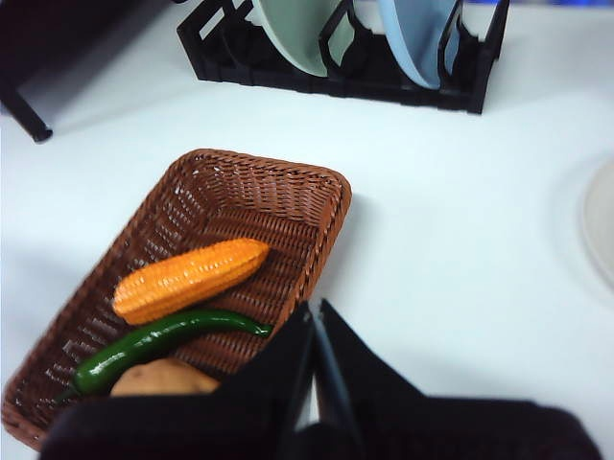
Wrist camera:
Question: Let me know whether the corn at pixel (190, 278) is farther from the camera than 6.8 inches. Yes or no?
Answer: Yes.

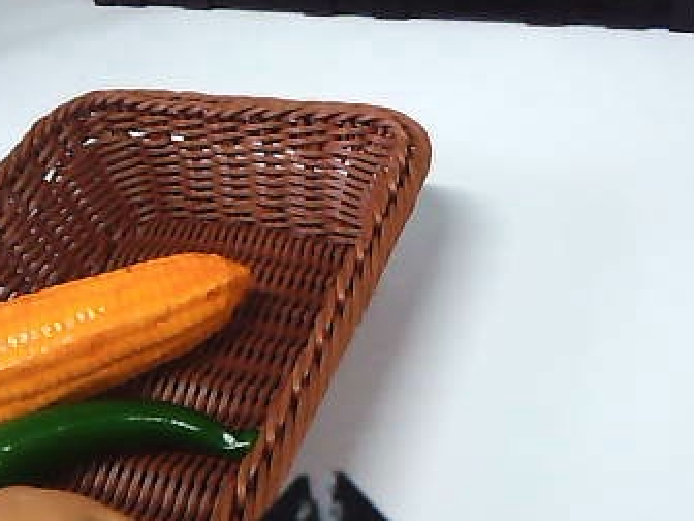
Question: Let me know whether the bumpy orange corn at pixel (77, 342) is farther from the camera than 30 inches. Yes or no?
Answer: No.

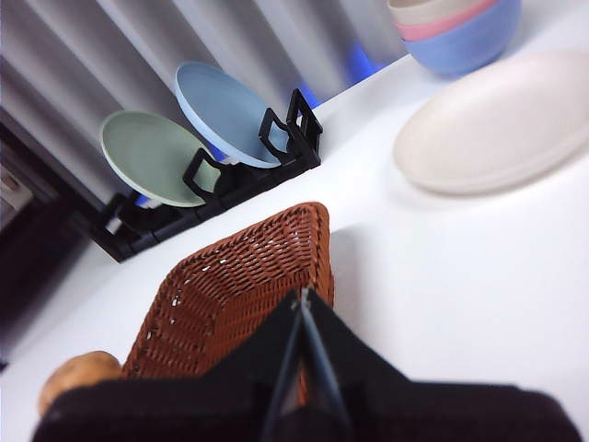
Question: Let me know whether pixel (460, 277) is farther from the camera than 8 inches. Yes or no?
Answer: Yes.

